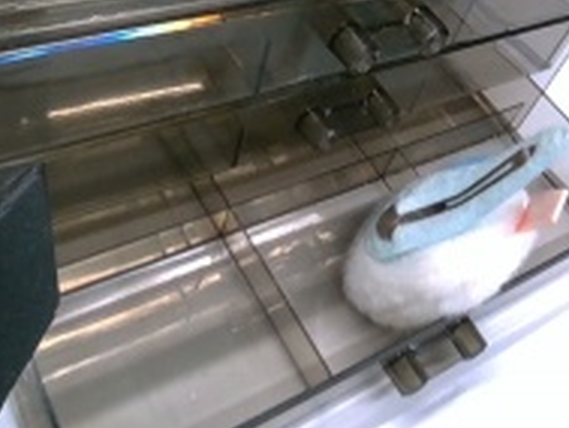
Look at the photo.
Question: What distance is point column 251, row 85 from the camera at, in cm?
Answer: 16.8 centimetres.

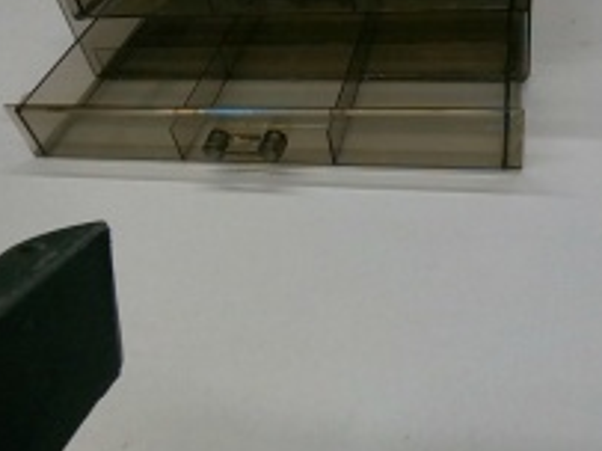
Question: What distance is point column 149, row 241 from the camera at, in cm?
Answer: 26.5 centimetres.

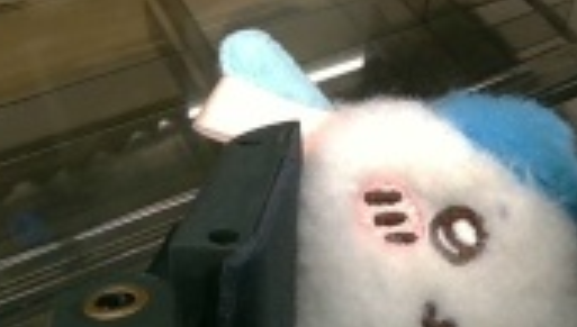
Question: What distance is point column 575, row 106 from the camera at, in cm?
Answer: 17.7 centimetres.

